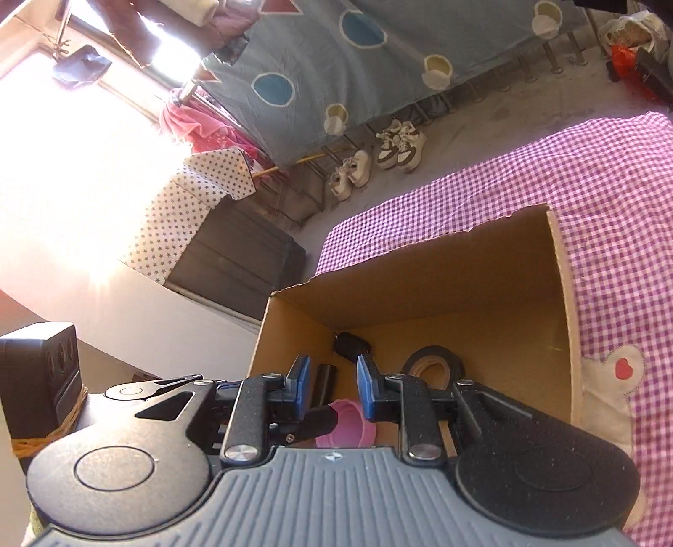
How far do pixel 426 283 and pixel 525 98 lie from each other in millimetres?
1254

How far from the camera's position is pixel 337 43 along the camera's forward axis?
3.371 ft

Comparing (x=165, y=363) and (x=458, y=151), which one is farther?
(x=458, y=151)

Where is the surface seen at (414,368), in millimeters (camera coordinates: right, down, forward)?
(78, 80, 293)

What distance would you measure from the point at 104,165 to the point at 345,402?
1.846 metres

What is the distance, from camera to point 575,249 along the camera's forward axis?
23.4 cm

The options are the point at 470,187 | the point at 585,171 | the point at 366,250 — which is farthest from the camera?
the point at 366,250

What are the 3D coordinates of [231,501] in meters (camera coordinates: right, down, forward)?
(-0.018, 0.037, 0.043)

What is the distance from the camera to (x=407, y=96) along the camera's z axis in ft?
3.955

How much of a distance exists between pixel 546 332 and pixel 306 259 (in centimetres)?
134.4

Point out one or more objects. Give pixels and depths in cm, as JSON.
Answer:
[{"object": "tape roll", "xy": [433, 351], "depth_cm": 28.8}, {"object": "box", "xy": [420, 285], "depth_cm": 27.5}]

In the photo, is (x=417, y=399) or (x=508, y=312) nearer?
(x=417, y=399)

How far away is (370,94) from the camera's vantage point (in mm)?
1233

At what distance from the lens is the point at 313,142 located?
1.543 metres

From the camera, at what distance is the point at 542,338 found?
0.737 feet

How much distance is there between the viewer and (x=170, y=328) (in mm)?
910

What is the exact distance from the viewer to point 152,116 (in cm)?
156.4

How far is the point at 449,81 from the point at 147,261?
1395 millimetres
